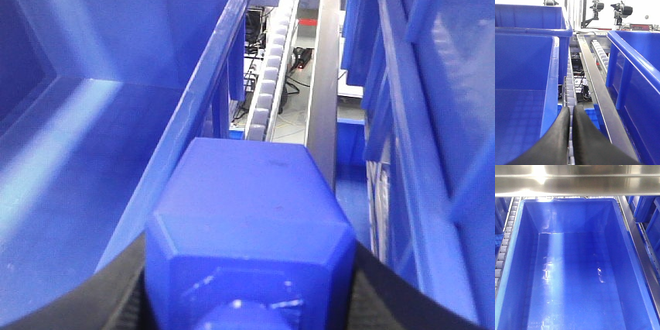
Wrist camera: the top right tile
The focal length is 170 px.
What's nearer the camera in this picture, the spot at (582,143) or the shelf at (595,86)? Tell me briefly.
=> That's the spot at (582,143).
Compared to the spot at (525,15), how much farther from the lens is the spot at (578,20)? Roughly is fine. Tell me briefly.
=> Around 1426 mm, I think.
The deep blue bin at (511,103) or the spot at (593,142), which one's closer? Tell me briefly.
=> the spot at (593,142)
Could you check if the spot at (631,112) is closer to the camera than 500 mm? True or false?
=> True.
From where the camera is, is the spot at (594,86) the more distant one compared to the spot at (559,24)? True or false?
=> False.
